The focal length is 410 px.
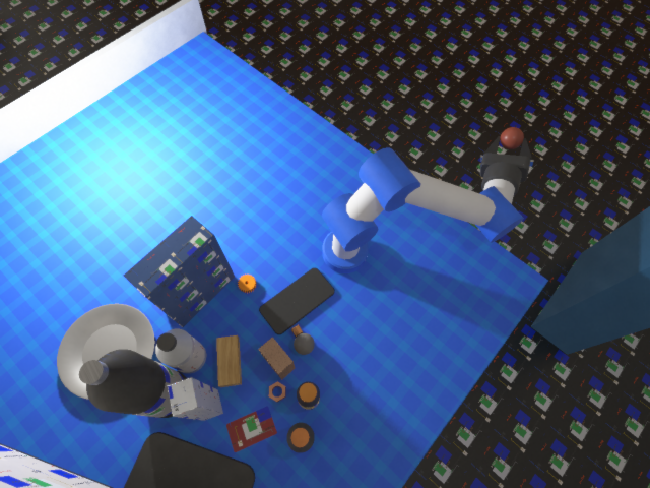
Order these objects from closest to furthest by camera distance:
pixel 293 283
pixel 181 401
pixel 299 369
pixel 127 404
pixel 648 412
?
pixel 127 404 → pixel 181 401 → pixel 299 369 → pixel 293 283 → pixel 648 412

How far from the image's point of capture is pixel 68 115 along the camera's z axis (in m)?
1.092

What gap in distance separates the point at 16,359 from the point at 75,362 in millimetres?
125

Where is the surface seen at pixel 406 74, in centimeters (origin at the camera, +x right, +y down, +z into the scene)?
(46.2, -95.6, 231.9)

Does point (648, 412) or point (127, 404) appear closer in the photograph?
point (127, 404)

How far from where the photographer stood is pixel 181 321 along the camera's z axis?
0.842 meters

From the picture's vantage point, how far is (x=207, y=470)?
0.750m

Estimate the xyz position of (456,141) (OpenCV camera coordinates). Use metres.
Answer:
(0.681, -0.529, 2.126)

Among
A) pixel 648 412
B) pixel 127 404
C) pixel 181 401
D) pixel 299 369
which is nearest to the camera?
pixel 127 404

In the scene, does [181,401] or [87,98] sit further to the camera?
[87,98]

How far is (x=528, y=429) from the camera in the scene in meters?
1.554

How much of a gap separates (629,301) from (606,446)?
666mm

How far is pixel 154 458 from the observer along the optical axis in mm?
756

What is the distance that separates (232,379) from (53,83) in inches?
33.32

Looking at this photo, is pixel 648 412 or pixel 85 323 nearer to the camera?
pixel 85 323

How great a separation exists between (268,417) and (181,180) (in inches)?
23.55

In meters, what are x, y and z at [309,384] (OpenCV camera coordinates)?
(-0.027, 0.243, 0.708)

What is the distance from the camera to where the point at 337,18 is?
2.503m

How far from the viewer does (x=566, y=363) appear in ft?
5.451

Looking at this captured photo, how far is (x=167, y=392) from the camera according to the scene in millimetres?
686

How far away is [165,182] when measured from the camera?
102.0 centimetres

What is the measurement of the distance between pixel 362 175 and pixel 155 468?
25.71 inches

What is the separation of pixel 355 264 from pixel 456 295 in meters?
0.235
